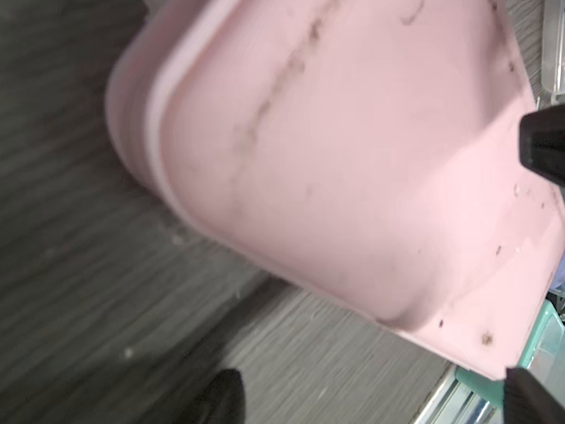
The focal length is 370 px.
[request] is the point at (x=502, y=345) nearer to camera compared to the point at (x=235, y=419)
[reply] nope
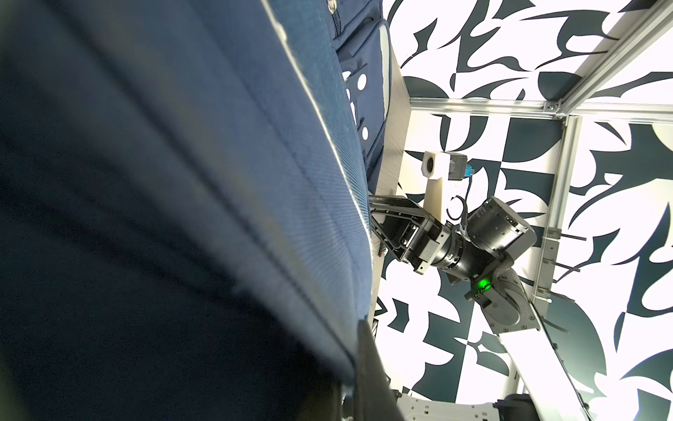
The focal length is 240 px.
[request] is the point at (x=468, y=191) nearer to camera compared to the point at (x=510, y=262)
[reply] nope
